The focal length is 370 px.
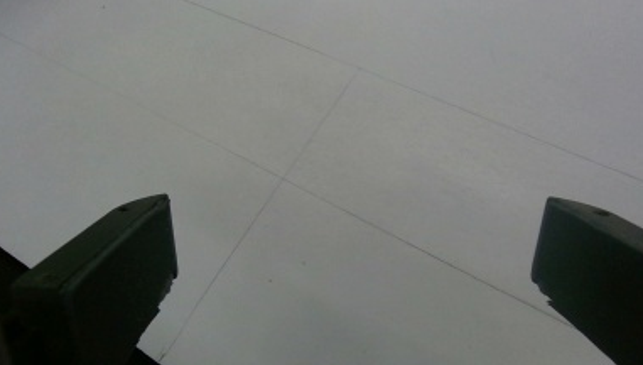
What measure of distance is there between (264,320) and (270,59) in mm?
165

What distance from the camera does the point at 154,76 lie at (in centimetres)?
24.5

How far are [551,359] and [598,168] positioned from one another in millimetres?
107

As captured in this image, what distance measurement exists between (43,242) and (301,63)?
0.18 metres

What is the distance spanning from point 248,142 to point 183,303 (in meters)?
0.10

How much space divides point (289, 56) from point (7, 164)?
187 millimetres

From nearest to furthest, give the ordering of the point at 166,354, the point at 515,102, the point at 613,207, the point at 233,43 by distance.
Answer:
the point at 166,354 → the point at 613,207 → the point at 515,102 → the point at 233,43

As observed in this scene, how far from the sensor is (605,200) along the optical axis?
0.630ft

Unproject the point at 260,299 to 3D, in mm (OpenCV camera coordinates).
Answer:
(-30, 57, 177)

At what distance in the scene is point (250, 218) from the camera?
19.6 cm

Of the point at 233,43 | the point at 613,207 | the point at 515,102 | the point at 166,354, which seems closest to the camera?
the point at 166,354

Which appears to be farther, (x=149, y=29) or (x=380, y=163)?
(x=149, y=29)

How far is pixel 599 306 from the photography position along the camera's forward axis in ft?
0.25

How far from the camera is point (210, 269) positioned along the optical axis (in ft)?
0.61

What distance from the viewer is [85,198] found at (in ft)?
0.68

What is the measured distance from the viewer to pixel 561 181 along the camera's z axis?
0.20m

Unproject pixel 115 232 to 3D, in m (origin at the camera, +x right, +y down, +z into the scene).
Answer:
(-0.040, 0.010, 0.071)

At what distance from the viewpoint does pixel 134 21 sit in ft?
0.89

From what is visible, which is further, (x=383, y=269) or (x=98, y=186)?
(x=98, y=186)

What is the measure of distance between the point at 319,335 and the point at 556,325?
0.354 ft

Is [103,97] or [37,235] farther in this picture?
[103,97]

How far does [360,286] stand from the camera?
17.8cm

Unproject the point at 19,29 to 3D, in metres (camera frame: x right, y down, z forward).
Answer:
(-0.226, -0.114, 0.272)
